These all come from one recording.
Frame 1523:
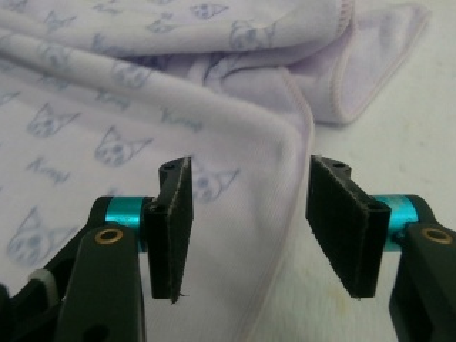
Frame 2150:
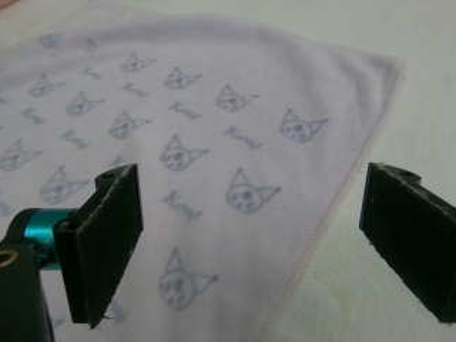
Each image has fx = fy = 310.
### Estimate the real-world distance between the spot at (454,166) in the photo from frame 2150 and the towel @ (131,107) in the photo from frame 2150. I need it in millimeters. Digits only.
213

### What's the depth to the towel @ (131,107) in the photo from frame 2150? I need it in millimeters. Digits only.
236

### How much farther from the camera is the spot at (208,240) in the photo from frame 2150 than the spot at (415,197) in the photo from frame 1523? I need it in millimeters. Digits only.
81

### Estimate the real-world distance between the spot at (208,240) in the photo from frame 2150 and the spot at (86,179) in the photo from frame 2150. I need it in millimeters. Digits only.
93

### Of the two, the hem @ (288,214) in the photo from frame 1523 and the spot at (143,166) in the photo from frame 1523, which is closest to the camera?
hem @ (288,214) in the photo from frame 1523

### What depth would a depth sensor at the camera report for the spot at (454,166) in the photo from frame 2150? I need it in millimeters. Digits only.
174

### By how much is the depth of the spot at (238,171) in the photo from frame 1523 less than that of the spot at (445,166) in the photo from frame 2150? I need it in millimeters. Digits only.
23

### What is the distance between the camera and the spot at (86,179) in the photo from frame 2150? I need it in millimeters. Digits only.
197

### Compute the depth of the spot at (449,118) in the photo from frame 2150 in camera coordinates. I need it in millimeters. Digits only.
195

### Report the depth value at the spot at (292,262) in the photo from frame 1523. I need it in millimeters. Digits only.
130

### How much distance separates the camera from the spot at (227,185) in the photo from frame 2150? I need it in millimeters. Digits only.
182

